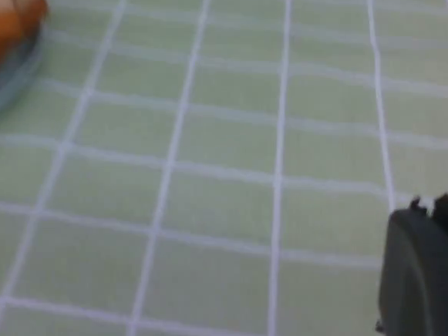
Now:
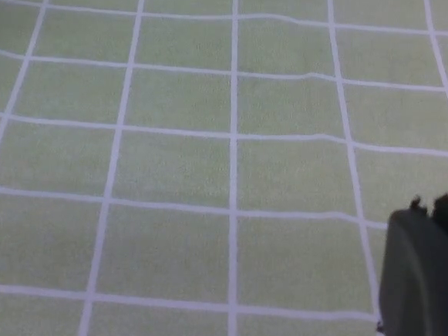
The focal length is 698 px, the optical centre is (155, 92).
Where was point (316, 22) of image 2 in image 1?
[363, 78]
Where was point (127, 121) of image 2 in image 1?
[177, 159]
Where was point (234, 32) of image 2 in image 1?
[282, 83]
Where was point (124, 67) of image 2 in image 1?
[176, 109]
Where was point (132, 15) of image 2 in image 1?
[186, 60]
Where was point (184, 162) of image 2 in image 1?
[229, 202]
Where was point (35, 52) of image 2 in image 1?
[94, 89]
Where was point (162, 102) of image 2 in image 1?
[210, 144]
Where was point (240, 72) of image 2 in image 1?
[287, 119]
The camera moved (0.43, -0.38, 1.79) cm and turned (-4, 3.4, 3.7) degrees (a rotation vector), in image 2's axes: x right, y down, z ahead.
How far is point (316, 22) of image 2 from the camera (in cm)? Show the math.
Match in image 1: (363, 78)
Lens distortion: small
Without the rotation = (363, 78) rotated by (4, -3.4, -3.7) degrees = (317, 18)
Shift in y = 18 - 22 = -4 px, too small to triangulate
Depth ≈ 33.9 cm
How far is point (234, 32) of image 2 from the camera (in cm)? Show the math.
Match in image 1: (282, 83)
Lens distortion: small
Without the rotation = (282, 83) rotated by (4, -3.4, -3.7) degrees = (238, 28)
Shift in x = 238 - 234 = 4 px, too small to triangulate
Depth ≈ 33.3 cm
